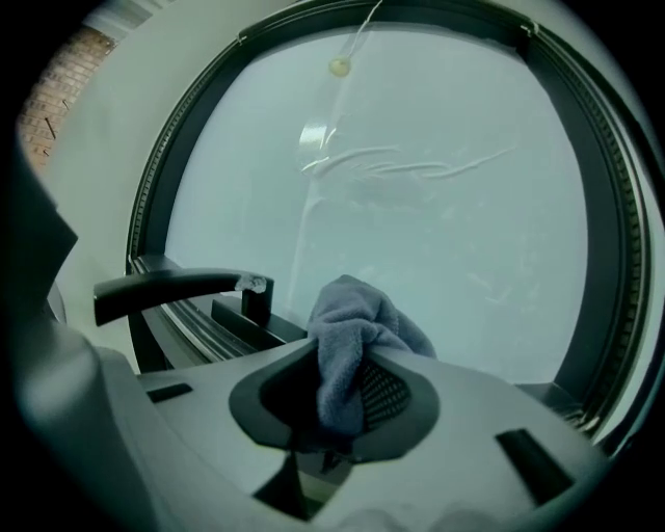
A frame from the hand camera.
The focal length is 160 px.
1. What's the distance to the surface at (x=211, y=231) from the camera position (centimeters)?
approx. 21.2 cm
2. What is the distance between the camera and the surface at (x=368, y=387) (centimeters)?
approx. 8.1 cm
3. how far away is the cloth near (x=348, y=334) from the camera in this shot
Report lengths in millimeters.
approx. 90 mm
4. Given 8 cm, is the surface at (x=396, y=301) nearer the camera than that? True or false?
false
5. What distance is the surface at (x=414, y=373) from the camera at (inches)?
approx. 2.2 in
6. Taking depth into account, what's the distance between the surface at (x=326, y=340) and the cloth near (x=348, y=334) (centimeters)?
approx. 1.4 cm
